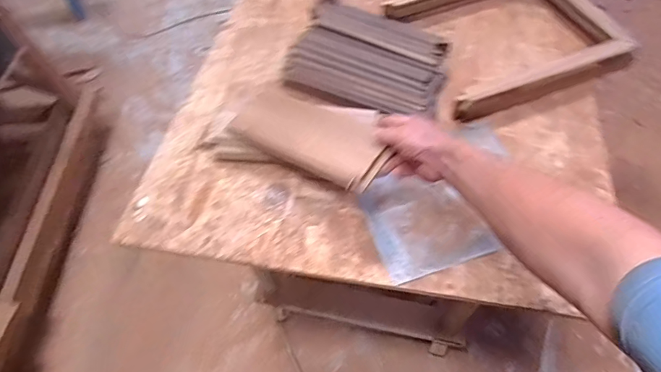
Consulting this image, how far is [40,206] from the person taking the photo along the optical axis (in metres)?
1.435

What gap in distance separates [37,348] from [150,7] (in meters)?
1.639

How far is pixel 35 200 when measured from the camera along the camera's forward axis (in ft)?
4.722

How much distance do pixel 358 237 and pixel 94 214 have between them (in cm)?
130.4

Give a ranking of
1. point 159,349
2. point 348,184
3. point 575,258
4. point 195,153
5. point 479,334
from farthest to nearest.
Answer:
1. point 159,349
2. point 479,334
3. point 195,153
4. point 348,184
5. point 575,258

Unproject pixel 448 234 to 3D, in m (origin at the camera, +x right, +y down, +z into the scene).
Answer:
(0.185, 0.075, 0.644)

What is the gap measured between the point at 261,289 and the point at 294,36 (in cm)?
66.6

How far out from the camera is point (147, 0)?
2160 millimetres

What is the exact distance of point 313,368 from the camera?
47.99 inches

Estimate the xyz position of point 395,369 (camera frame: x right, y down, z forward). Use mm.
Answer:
(189, 527, 1194)

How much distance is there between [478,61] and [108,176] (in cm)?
146.3

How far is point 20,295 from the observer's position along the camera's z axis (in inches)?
47.93

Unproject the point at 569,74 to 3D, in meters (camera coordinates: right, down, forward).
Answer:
(0.449, -0.209, 0.760)

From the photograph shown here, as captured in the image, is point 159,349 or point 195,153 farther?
point 159,349

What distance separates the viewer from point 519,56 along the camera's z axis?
0.840m

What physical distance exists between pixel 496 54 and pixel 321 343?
0.917m

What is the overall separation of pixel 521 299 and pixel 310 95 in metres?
0.504

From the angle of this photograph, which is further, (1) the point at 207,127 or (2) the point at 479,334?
(2) the point at 479,334

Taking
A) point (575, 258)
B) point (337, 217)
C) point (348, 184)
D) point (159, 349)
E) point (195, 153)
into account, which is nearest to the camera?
point (575, 258)

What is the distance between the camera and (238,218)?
67.6 cm

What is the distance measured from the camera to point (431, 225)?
0.651m

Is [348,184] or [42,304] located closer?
[348,184]

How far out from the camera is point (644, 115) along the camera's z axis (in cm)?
160.4
